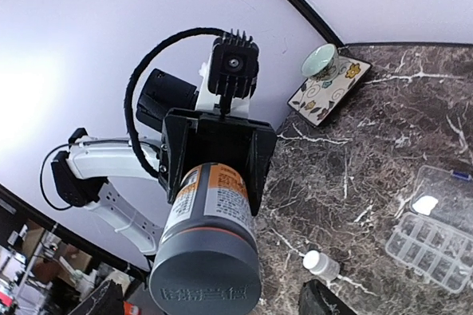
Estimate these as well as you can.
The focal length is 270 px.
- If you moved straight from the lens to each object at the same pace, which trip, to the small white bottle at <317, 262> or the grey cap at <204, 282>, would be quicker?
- the grey cap
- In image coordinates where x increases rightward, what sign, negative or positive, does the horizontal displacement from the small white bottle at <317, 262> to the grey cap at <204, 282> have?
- negative
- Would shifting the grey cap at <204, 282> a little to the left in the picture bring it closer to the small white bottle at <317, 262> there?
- no
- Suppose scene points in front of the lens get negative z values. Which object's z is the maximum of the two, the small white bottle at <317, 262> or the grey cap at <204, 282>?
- the grey cap
